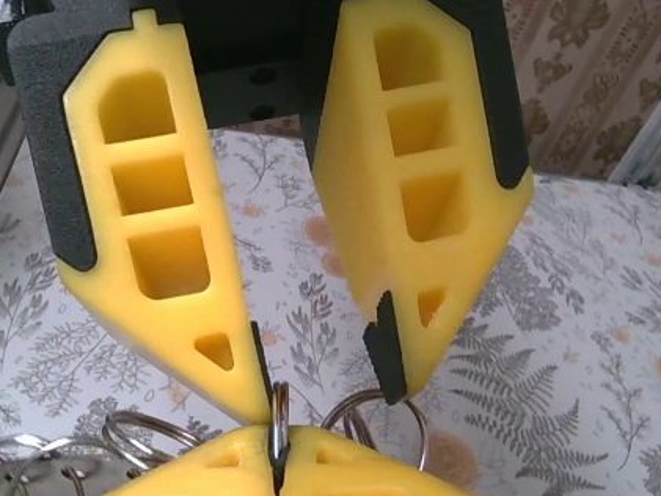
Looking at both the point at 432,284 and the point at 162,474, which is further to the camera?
the point at 432,284

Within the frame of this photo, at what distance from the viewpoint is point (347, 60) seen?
0.099 meters

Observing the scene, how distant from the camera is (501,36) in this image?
10.1cm

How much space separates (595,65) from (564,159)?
0.131 metres

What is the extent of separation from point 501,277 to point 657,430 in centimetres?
16.1

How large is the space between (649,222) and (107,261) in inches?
28.28

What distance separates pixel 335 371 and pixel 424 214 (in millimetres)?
334

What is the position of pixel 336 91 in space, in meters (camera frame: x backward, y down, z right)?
(-0.110, -0.028, 0.001)

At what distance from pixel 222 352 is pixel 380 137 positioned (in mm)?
41

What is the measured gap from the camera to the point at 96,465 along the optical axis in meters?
0.323

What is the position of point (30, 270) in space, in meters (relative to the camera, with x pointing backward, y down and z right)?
(-0.415, 0.016, -0.212)

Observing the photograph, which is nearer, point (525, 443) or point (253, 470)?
point (253, 470)

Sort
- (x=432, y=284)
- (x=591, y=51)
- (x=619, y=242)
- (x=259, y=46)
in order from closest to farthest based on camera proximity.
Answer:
(x=432, y=284) < (x=259, y=46) < (x=619, y=242) < (x=591, y=51)

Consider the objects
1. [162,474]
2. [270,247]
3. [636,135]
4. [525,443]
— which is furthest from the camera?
[636,135]

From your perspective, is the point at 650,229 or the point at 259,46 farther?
the point at 650,229

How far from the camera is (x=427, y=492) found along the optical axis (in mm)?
73

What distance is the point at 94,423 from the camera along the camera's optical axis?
346 mm

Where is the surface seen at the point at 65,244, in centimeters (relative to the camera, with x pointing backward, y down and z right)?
(-8.6, -0.1, -3.9)

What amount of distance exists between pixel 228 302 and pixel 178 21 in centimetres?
4.4

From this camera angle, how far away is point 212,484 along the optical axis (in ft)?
0.242

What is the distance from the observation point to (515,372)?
0.473 m

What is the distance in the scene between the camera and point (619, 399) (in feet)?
1.581

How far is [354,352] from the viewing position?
17.44 inches
